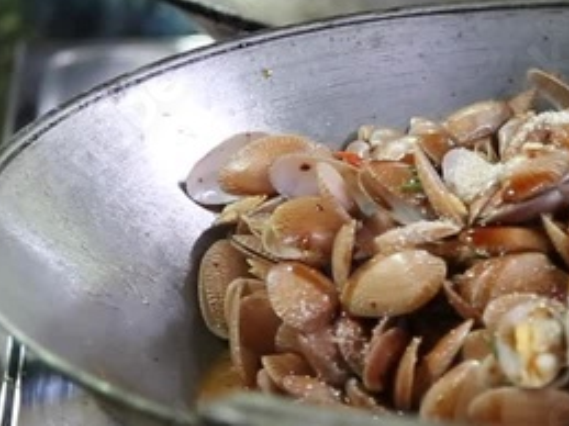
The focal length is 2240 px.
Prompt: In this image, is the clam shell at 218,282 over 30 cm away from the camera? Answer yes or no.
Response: Yes

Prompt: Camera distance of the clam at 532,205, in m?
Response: 0.779

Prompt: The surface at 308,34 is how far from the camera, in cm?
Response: 86.2

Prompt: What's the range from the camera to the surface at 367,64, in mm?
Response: 874

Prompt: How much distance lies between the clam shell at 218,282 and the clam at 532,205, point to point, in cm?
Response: 11.6

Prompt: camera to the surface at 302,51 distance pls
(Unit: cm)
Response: 86.3

